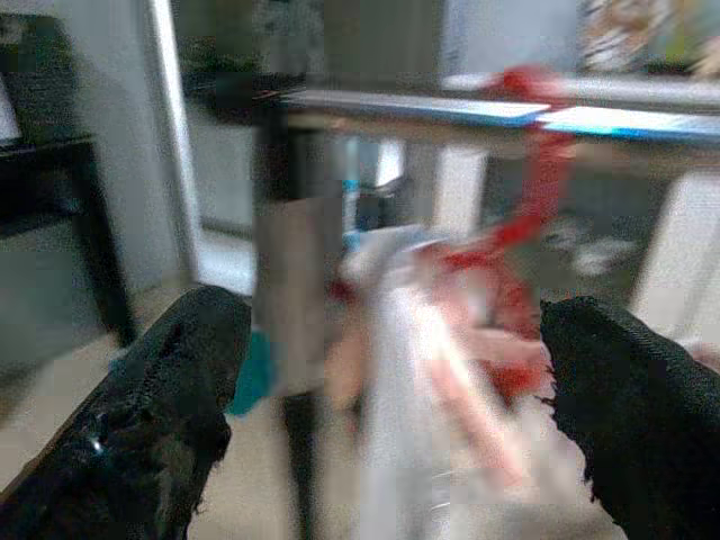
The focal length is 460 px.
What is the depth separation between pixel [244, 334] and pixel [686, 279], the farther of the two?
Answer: Roughly 52.8 centimeters.
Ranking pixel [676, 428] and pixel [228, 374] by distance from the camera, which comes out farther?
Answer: I'd go with pixel [228, 374].
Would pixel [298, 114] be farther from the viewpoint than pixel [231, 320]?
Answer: yep
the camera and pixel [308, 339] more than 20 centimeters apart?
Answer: yep
